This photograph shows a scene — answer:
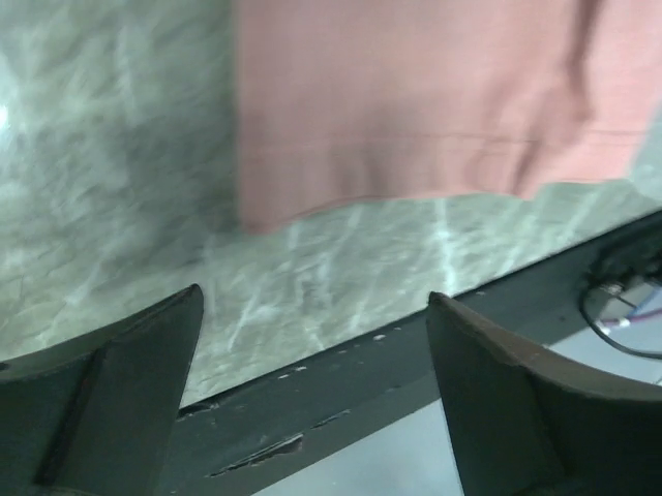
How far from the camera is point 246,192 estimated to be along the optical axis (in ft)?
0.512

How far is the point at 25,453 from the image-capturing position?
6.5 centimetres

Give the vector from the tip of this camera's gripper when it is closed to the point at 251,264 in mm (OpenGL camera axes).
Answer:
(-28, 12, -28)

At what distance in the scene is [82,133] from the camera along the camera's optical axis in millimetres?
121

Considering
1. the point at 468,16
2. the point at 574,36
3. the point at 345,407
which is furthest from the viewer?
the point at 345,407

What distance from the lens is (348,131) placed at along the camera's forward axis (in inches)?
6.27

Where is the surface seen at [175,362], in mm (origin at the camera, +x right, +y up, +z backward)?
(-47, -34, -123)

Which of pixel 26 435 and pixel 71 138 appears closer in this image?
pixel 26 435

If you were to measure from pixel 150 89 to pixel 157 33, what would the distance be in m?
0.016

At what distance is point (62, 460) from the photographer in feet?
0.239

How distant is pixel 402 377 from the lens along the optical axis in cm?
29.1

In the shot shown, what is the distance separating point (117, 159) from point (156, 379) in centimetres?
7.0

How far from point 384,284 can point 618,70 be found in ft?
0.536

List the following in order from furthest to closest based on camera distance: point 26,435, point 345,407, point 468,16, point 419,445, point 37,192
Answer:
point 419,445 > point 345,407 > point 468,16 > point 37,192 > point 26,435

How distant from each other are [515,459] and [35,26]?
15.0 centimetres

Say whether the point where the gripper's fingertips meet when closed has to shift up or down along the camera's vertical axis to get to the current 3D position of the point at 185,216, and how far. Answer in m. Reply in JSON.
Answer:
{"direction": "up", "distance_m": 0.030}

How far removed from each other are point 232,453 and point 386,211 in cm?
17.9

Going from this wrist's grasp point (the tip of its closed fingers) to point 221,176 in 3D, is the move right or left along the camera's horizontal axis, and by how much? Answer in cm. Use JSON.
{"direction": "left", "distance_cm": 3.3}

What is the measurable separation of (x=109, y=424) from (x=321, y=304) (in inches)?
5.23

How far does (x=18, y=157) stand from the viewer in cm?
11.7

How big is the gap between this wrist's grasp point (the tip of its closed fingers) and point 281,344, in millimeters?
79

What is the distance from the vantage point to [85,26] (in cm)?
10.7

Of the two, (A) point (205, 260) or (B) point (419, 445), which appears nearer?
(A) point (205, 260)

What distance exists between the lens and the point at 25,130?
4.50 inches

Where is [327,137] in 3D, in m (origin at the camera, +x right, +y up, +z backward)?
(-0.001, 0.044, -0.157)

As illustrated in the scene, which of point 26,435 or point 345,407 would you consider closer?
point 26,435

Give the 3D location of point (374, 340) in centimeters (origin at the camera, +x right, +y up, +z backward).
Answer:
(2.8, -5.6, -25.2)
